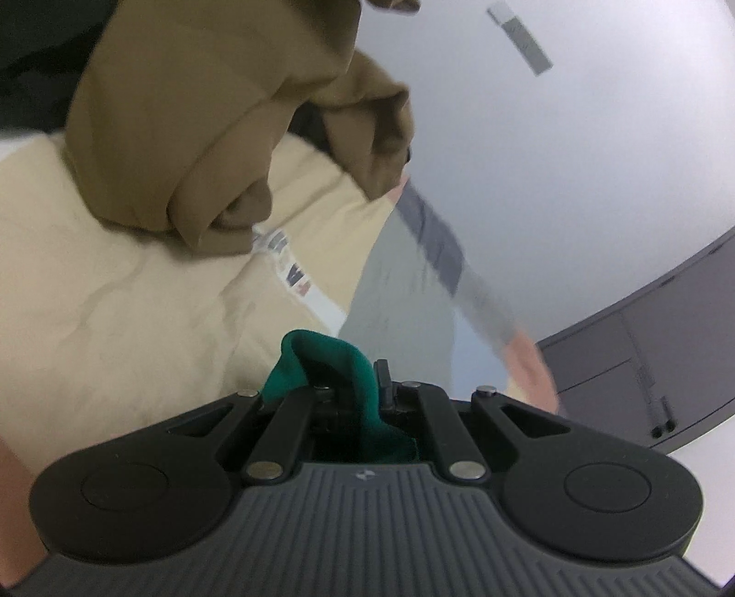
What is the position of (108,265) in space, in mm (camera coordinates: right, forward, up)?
(-129, 131, 17)

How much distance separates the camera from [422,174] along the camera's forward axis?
1.369 metres

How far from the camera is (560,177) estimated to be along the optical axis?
1240mm

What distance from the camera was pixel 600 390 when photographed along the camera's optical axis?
4.351 ft

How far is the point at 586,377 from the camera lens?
4.679ft

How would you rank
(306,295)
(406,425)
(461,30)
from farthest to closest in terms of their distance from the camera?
(461,30) > (306,295) > (406,425)

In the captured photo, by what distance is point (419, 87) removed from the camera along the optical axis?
114.2 cm

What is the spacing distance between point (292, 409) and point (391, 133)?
1.199 ft

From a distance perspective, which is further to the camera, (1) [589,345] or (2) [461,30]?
(1) [589,345]

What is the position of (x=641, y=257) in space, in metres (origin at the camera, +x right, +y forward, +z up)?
(1.426, 1.354, 0.226)

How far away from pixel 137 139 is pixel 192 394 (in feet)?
0.393

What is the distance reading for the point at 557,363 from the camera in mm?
1605

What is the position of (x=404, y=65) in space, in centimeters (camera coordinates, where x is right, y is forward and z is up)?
(13.7, 109.2, 91.4)

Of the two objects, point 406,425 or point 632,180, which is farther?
point 632,180

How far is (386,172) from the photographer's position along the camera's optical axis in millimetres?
394

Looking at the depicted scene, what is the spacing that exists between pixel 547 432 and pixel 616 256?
71.21 inches

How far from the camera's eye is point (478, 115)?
116.6 centimetres

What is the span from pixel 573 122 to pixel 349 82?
1265mm

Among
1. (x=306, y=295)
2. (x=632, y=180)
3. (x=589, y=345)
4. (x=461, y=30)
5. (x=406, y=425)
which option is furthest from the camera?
(x=589, y=345)

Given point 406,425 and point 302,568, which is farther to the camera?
point 406,425

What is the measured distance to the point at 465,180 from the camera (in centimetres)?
134.8

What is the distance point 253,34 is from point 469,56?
1262 mm

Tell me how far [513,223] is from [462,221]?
0.237 m
